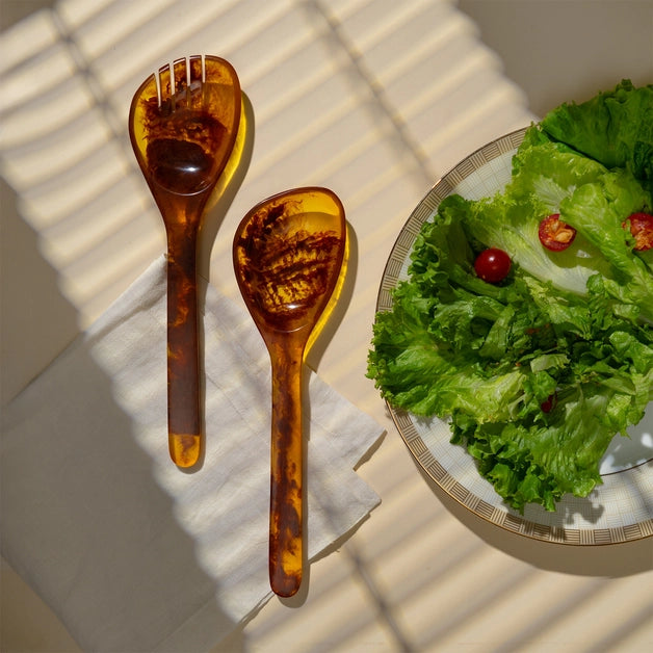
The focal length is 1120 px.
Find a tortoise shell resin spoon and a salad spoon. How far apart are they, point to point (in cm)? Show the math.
Tortoise shell resin spoon: at (286, 324), depth ≈ 79.4 cm
Salad spoon: at (182, 193), depth ≈ 80.9 cm
Difference in the image plane ≈ 12.1 cm
Depth difference = 80.9 - 79.4 = 1.5 cm
Straight-line distance = sqrt(difference in the image plane^2 + depth difference^2) = sqrt(12.1^2 + 1.5^2) = 12.2 cm
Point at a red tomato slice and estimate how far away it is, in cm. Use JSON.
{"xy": [555, 233], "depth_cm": 74.1}
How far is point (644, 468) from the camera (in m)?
0.76
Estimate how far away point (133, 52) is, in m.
0.84
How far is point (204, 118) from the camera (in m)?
0.81
